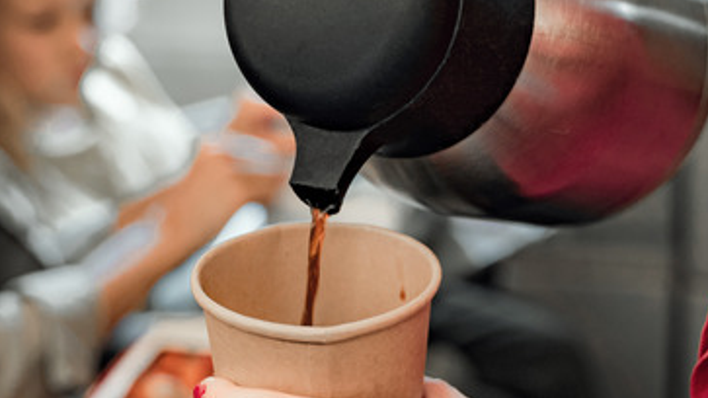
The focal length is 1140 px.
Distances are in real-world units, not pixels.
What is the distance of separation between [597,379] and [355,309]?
1402 millimetres

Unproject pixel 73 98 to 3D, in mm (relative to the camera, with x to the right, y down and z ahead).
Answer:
(-511, -183, 2055)

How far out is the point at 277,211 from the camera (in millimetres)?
1927

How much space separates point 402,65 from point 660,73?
0.75 ft

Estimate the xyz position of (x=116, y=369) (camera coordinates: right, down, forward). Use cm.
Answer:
(-27, 19, 128)

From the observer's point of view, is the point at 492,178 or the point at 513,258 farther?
the point at 513,258

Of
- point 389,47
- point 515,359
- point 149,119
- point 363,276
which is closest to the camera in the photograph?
point 389,47

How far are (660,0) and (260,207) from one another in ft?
4.13

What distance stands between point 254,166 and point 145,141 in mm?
826

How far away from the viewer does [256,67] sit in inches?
20.1

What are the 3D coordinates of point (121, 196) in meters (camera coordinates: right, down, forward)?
(-0.45, -0.01, 2.21)

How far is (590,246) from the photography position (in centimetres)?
185

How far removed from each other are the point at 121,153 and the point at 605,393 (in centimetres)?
105

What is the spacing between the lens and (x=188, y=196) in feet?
5.08

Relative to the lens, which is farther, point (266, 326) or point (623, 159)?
point (623, 159)

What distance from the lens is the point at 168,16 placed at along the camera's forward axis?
2539mm

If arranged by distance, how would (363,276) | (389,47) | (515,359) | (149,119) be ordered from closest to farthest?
(389,47) → (363,276) → (515,359) → (149,119)

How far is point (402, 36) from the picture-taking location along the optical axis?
49cm

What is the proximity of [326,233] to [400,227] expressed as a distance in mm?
1131

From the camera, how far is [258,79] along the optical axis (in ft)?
1.68

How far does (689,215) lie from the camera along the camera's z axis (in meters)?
1.75

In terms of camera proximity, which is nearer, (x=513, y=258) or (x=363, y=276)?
(x=363, y=276)

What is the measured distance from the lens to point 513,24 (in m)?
0.57
